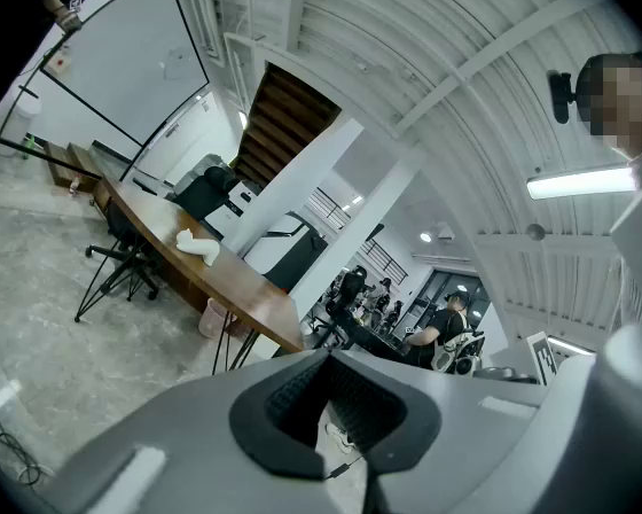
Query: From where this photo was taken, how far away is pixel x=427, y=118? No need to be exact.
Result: 1.4 m
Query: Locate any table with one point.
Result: x=231, y=287
